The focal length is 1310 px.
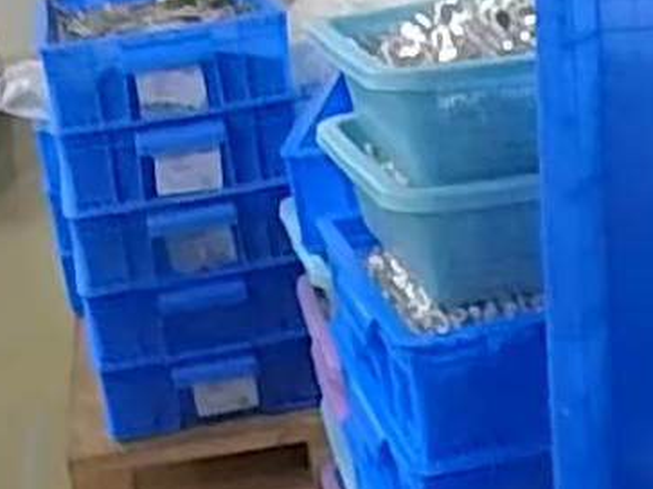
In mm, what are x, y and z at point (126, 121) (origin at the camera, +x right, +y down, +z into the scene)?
(-239, -148, 1552)

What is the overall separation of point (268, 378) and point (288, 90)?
1.244 feet

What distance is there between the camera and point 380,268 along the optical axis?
1132mm

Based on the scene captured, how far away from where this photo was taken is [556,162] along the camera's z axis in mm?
849

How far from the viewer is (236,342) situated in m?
1.68

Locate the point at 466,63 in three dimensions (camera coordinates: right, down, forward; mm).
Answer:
(104, -135, 981)

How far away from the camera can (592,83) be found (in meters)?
0.90

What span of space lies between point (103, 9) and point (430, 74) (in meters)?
0.92

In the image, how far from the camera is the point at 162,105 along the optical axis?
1.57 meters

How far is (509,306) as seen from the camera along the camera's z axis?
0.99 meters

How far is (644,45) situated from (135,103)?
794 mm

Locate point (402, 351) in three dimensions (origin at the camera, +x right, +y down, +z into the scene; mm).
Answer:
(56, 80, 985)

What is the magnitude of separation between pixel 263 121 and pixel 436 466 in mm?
707

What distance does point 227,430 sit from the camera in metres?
1.72

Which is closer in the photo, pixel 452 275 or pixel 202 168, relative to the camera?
pixel 452 275

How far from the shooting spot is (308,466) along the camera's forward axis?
5.746 ft

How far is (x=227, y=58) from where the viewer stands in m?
1.57

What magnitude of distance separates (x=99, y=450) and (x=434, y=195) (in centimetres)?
86.8

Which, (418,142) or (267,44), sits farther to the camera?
(267,44)

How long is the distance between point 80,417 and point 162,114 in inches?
17.76
